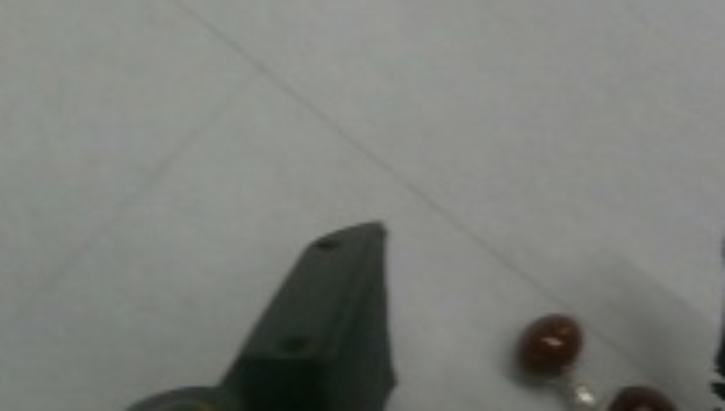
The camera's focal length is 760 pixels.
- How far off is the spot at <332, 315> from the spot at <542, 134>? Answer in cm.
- 6.8 cm.
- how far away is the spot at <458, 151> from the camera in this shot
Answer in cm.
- 13.1 cm.
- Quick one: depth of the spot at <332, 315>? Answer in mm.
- 76 mm.
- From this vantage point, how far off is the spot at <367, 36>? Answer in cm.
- 14.0 cm.
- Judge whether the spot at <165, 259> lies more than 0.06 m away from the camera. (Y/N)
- Y.
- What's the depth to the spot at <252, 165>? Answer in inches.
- 5.4 in.
